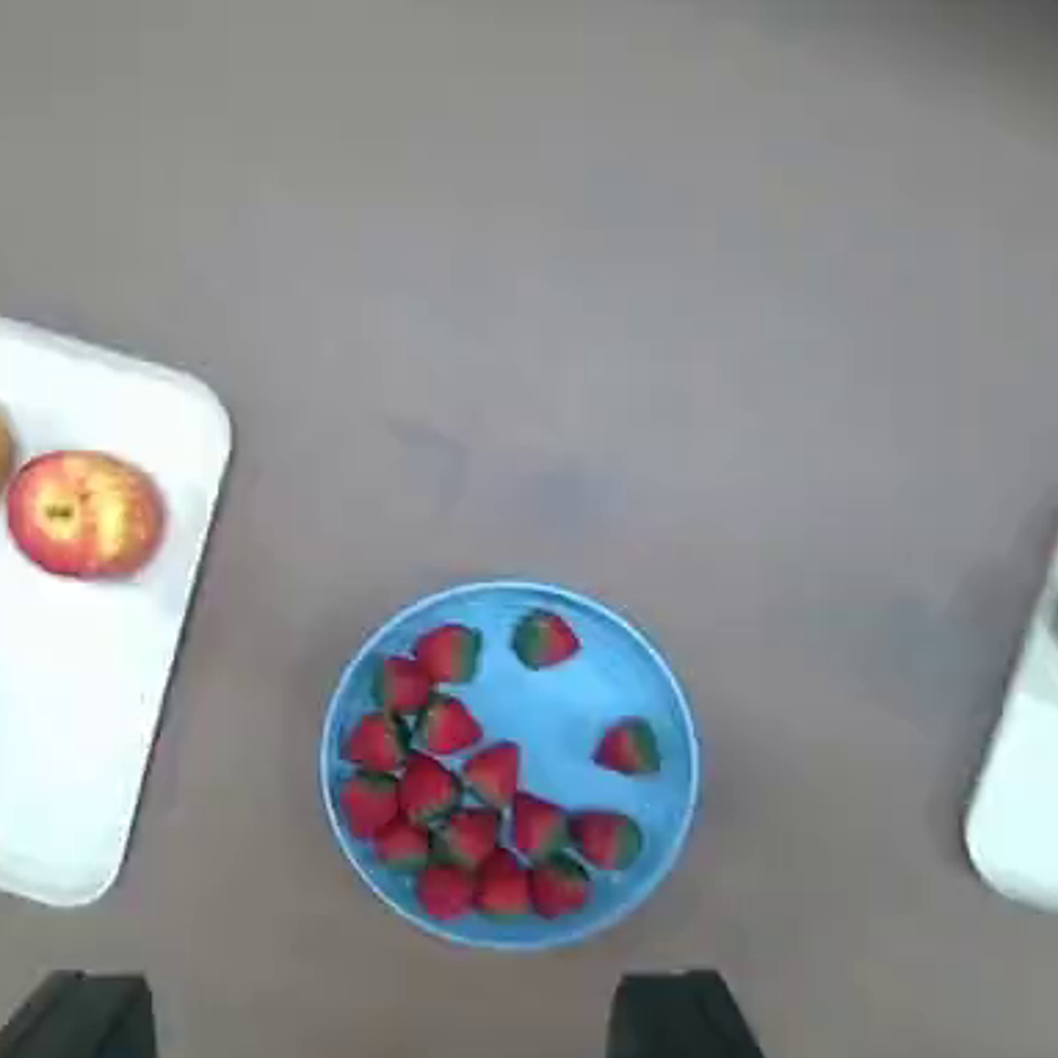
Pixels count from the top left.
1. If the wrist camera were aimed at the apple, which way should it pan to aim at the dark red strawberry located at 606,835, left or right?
right
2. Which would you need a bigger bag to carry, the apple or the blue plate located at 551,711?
the blue plate
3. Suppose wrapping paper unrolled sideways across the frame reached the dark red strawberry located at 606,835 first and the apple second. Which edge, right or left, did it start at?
right
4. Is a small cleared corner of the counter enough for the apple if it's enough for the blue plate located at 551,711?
yes
